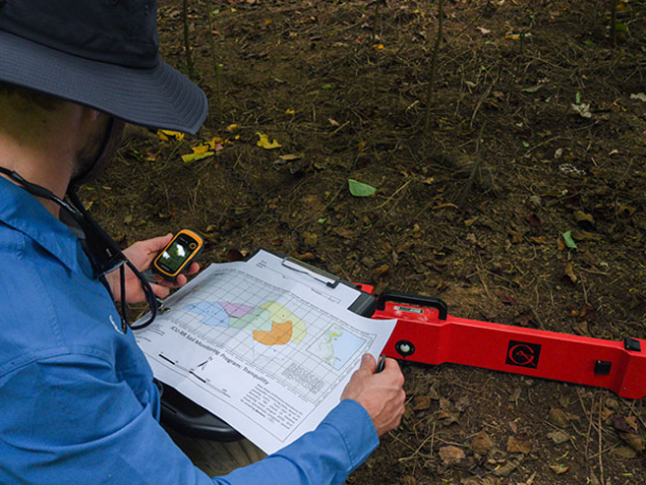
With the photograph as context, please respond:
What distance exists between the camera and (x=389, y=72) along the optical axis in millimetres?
4181

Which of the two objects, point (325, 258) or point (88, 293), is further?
point (325, 258)

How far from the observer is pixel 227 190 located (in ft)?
11.2

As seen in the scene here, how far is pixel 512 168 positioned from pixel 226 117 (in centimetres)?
193

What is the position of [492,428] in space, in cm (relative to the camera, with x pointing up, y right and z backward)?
(-72, 65, -224)

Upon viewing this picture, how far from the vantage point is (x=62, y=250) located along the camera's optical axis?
1079 millimetres

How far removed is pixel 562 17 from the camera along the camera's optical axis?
461 cm

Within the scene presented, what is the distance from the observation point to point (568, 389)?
2322mm

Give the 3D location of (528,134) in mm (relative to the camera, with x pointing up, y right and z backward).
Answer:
(659, 1249, -3545)

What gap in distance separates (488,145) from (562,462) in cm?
193

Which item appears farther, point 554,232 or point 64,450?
point 554,232

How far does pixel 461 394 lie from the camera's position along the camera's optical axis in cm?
235

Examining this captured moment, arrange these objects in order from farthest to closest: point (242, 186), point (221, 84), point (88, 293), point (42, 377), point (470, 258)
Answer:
point (221, 84) > point (242, 186) > point (470, 258) > point (88, 293) > point (42, 377)

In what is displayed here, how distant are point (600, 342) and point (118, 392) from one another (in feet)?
5.82

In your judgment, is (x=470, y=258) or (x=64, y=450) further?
(x=470, y=258)

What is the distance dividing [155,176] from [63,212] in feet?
6.62

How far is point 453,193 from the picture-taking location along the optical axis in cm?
317

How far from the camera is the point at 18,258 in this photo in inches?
39.2

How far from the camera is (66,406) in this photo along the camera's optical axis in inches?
37.0

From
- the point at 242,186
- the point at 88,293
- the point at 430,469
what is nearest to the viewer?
the point at 88,293

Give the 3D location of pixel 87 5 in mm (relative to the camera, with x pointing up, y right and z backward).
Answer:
(435, -434, -1032)

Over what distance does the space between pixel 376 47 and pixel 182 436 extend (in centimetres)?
358

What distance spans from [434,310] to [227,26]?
3.80m
